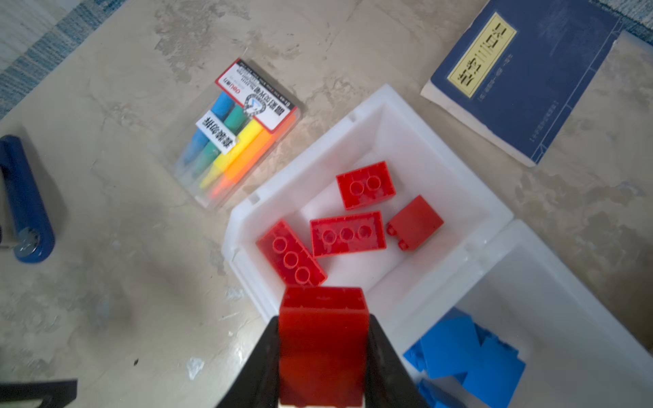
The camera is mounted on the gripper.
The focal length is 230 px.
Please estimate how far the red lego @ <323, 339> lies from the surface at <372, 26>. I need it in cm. Approximately 31.2 cm.
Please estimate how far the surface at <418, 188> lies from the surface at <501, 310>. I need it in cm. Approximately 12.4 cm.
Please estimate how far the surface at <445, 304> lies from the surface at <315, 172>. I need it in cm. Approximately 11.8 cm.
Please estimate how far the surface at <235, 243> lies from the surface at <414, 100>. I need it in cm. Approximately 22.5 cm.
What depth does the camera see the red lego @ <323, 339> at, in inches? Approximately 3.0 in.
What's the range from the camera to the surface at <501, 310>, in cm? Approximately 20.2 cm.
